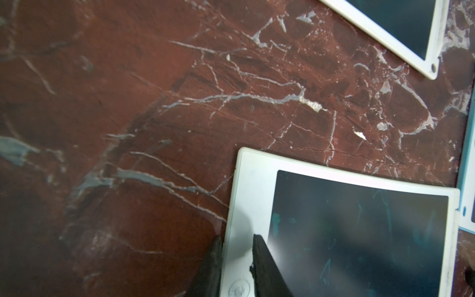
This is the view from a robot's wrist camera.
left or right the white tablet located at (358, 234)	right
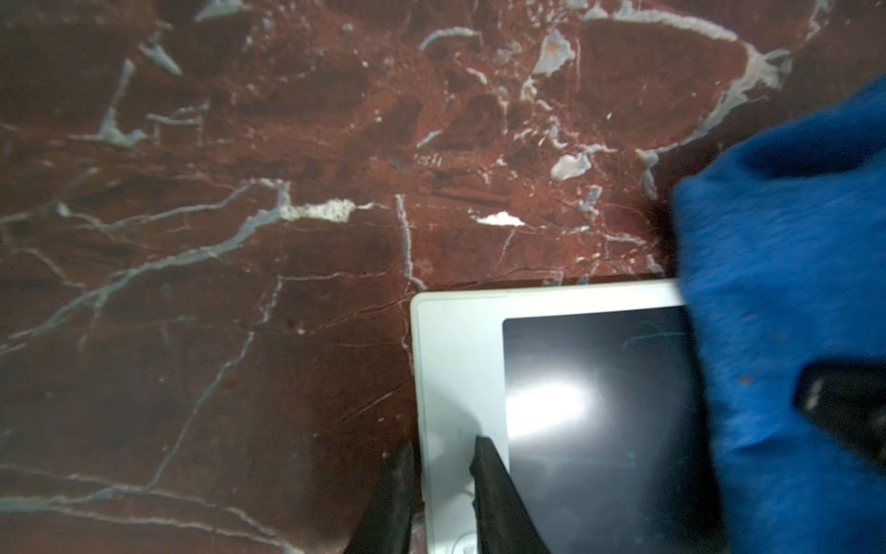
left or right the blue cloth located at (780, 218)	right
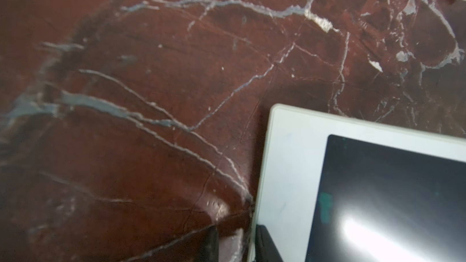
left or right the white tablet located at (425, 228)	right
